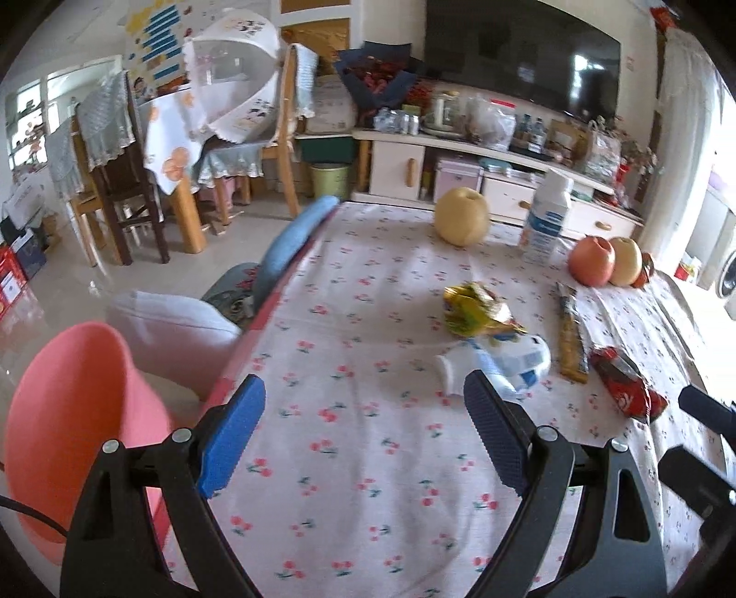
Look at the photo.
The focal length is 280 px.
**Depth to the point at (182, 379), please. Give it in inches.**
about 10.6 inches

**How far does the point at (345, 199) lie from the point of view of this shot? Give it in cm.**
about 147.6 centimeters

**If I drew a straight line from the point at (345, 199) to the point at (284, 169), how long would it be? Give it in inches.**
about 15.5 inches

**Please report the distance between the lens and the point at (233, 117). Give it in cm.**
about 88.3 centimeters

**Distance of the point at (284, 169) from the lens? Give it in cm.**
about 120.8 centimeters

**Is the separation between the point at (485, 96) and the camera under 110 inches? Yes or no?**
yes

